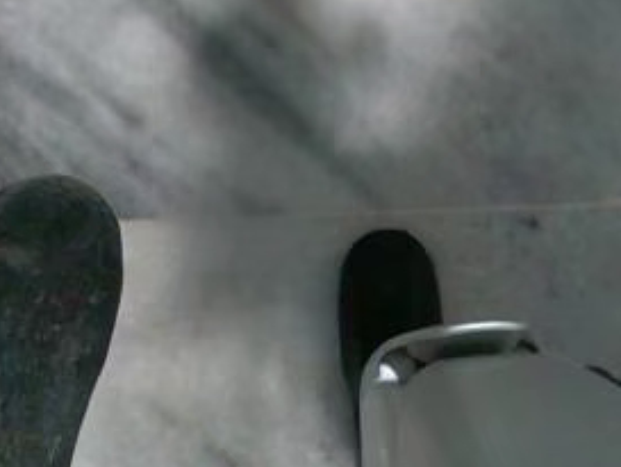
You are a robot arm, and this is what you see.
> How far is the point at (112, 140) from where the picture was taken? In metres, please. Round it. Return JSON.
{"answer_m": 0.66}
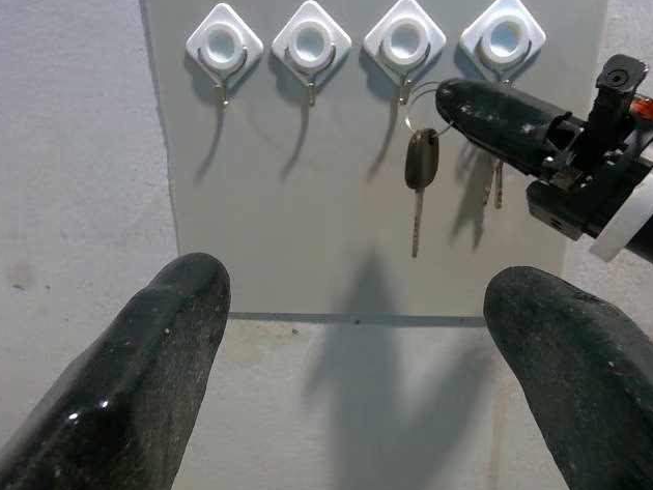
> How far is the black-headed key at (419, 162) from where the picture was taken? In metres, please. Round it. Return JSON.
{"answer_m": 0.24}
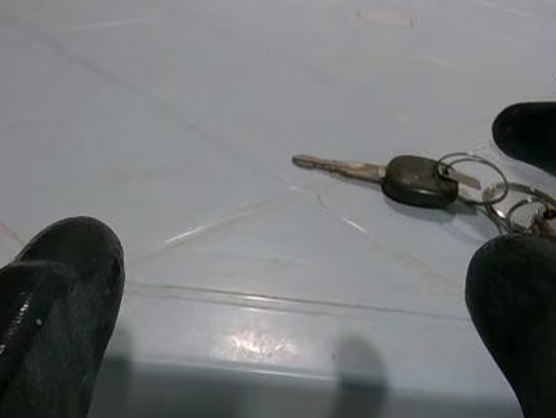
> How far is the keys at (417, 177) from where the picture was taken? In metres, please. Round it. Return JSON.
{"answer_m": 0.27}
